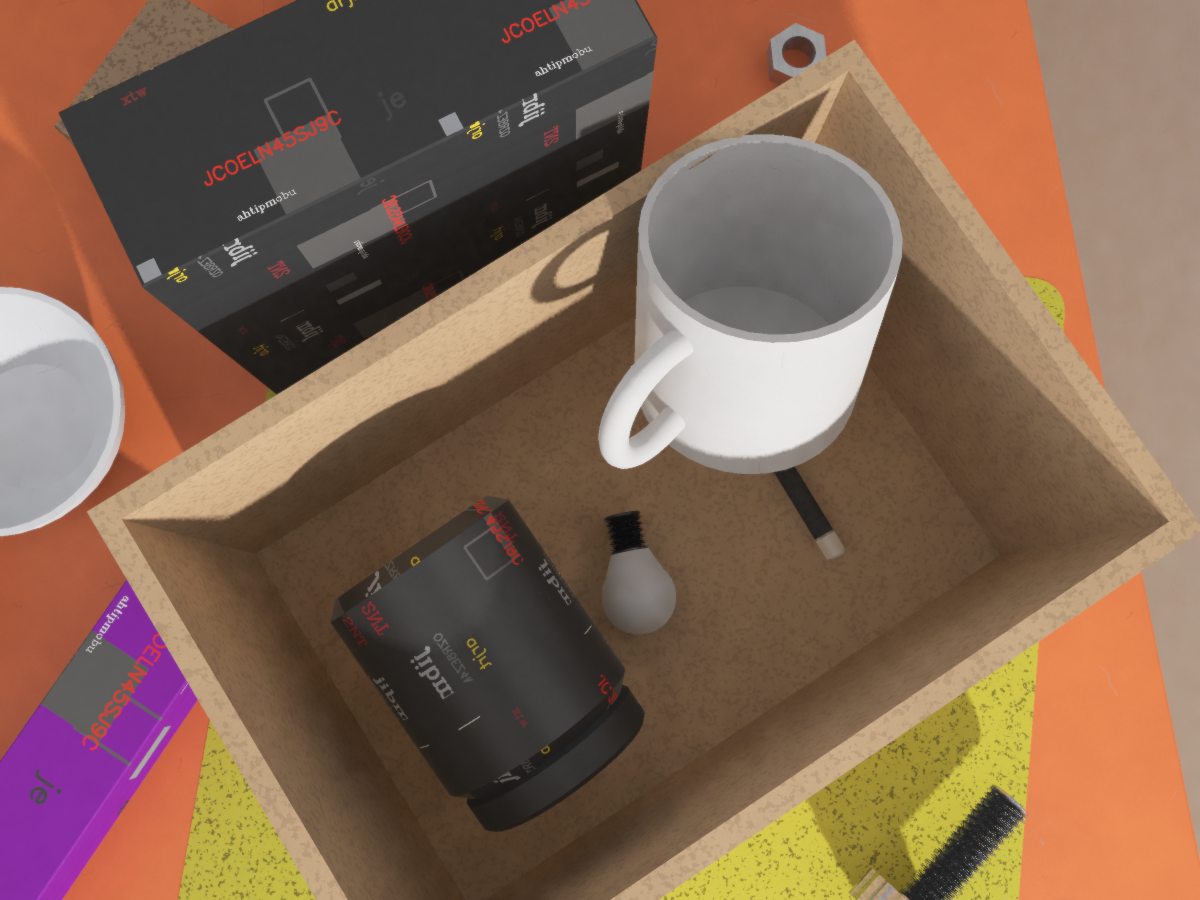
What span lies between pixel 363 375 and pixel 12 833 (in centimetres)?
26.4

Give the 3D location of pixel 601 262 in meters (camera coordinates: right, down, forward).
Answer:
(0.001, -0.069, 0.465)

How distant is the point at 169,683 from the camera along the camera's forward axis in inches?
20.71

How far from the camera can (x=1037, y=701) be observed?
566 millimetres

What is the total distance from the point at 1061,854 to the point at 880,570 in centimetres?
14.7

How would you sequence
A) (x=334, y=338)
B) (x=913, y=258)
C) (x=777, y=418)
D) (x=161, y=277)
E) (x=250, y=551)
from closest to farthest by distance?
(x=161, y=277), (x=777, y=418), (x=913, y=258), (x=334, y=338), (x=250, y=551)

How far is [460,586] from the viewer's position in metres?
0.440

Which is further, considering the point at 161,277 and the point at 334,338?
the point at 334,338

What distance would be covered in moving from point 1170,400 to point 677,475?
0.724 metres

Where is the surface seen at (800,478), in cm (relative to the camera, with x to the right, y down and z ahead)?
(9.1, 1.3, 56.9)

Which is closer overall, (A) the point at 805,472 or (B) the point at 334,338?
(B) the point at 334,338

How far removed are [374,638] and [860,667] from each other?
0.657 ft

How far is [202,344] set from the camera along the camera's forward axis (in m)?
0.585

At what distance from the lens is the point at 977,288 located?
0.436 metres

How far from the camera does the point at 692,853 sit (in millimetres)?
390

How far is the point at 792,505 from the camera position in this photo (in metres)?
0.575

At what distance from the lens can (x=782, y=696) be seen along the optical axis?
56.2 cm
